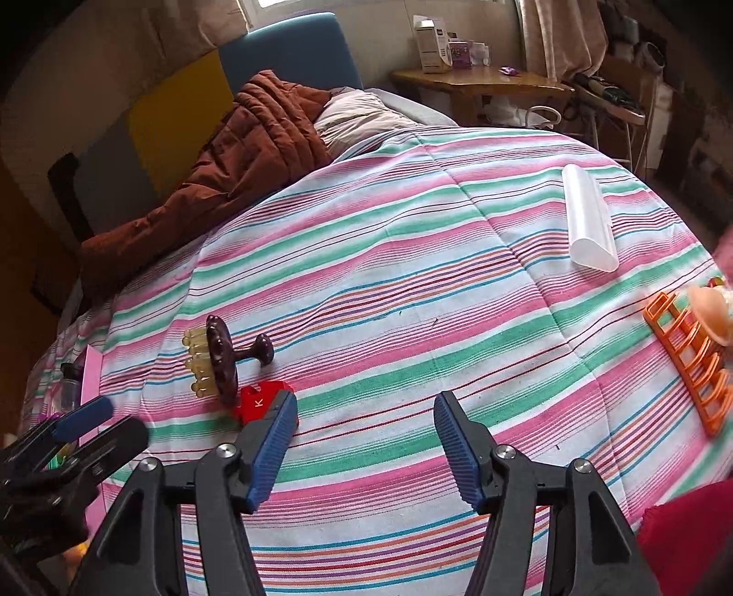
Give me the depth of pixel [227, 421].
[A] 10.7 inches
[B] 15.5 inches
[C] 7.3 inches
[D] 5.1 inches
[C] 7.3 inches
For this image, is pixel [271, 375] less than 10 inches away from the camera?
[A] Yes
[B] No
[A] Yes
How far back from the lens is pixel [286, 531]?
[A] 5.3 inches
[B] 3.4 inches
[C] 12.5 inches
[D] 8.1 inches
[A] 5.3 inches
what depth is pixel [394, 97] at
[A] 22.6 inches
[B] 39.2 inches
[A] 22.6 inches
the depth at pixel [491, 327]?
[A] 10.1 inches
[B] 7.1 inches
[B] 7.1 inches
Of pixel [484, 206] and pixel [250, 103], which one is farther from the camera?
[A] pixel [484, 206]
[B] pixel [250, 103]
[B] pixel [250, 103]
